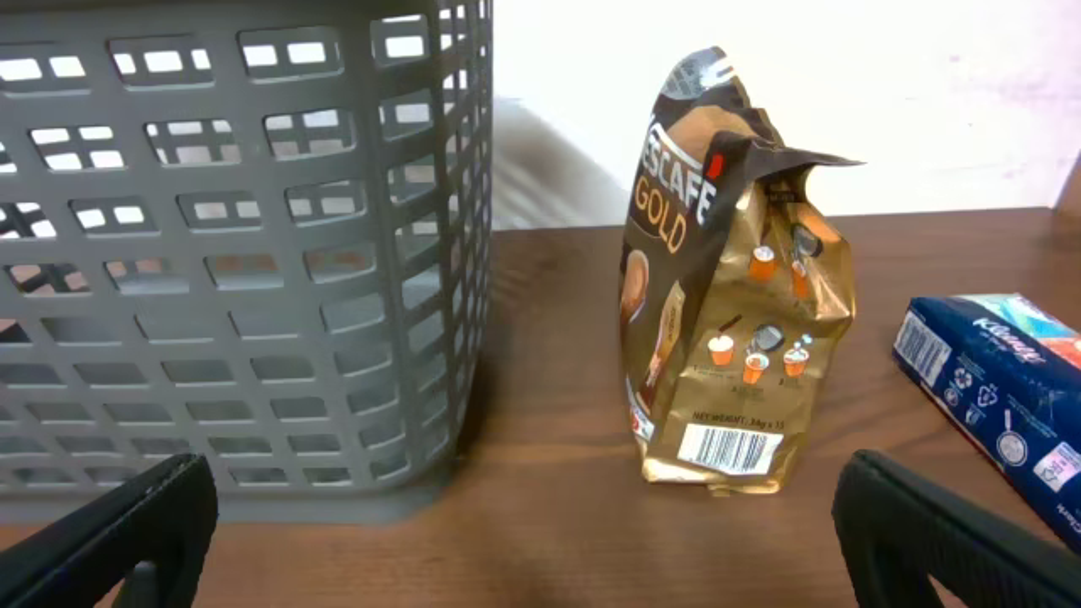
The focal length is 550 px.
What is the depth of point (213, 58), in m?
0.148
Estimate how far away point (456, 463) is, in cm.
33.1
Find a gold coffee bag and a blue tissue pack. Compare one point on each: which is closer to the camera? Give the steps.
Gold coffee bag: at (727, 304), depth ~ 24.6 cm
Blue tissue pack: at (1005, 397), depth ~ 29.2 cm
Comparison: 24.6 < 29.2
Closer to the camera: gold coffee bag
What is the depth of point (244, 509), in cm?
29.0
